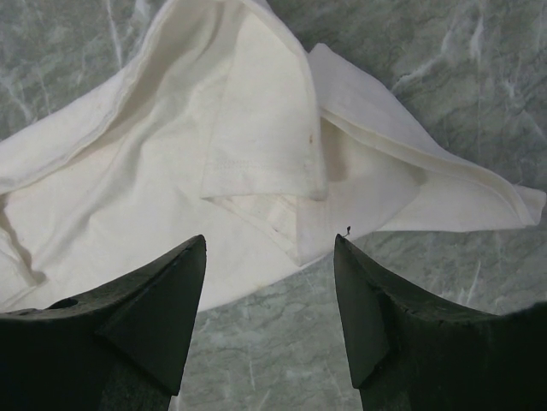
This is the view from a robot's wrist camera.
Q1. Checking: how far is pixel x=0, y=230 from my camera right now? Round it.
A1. 29 cm

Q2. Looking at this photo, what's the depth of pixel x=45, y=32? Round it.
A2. 26 cm

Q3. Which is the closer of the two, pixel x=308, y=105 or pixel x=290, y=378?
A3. Pixel x=308, y=105

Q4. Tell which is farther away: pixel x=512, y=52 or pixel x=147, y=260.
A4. Pixel x=147, y=260

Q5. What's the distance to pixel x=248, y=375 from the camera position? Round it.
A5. 29 cm

